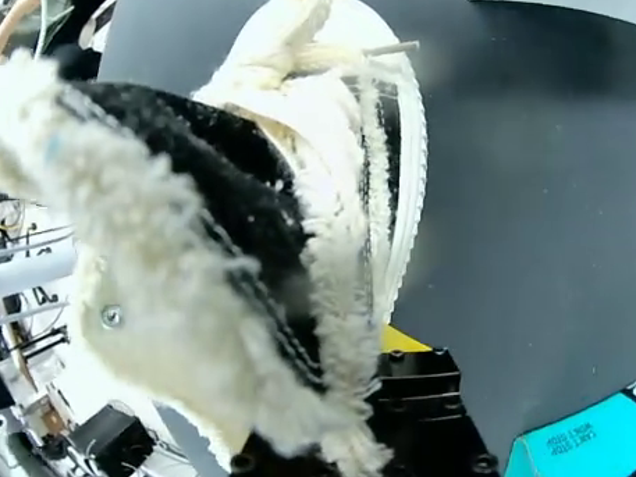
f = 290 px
**What distance is the point at (432, 253) from the camera at? Measure in inches. Round it. Leave out the unit.**
7

**Depth reading at the point at (472, 230)? Measure in inches. Round it. Leave out the unit.**
6

**Distance of the point at (558, 346) from the lens? Measure in inches. Round it. Leave out the unit.**
6

**Which lies at a shorter distance from the camera: the point at (560, 227) or the point at (241, 3)?**
point at (560, 227)

**Any idea how far the point at (472, 230) is from the point at (427, 338)? Measure in inches. Round it. Leave out the unit.**
3

**Give me the depth of the point at (427, 338). Measure in inches. Round it. Leave out the unit.**
7

